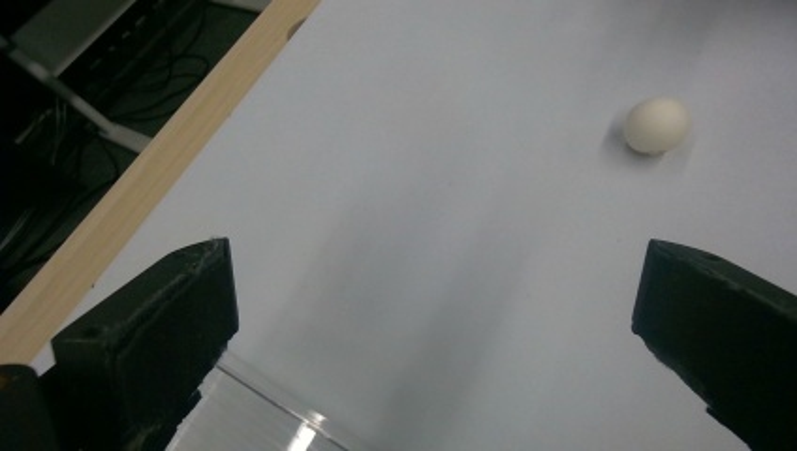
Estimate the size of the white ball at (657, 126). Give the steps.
Physical size ≈ 3.6 cm
Edge pixels: (657, 98), (657, 153)
Apparent size = 153 − 98 = 55 px
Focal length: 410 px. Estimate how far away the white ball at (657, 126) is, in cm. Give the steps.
Distance from the camera = focal length × physical size ÷ apparent size = 410 × 3.6 ÷ 55 = 26.8 cm
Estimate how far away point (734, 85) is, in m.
0.308
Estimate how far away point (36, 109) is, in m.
1.429
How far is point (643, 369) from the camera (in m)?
0.237
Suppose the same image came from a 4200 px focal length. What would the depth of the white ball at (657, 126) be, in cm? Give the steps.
Distance from the camera = focal length × physical size ÷ apparent size = 4200 × 3.6 ÷ 55 = 274.9 cm
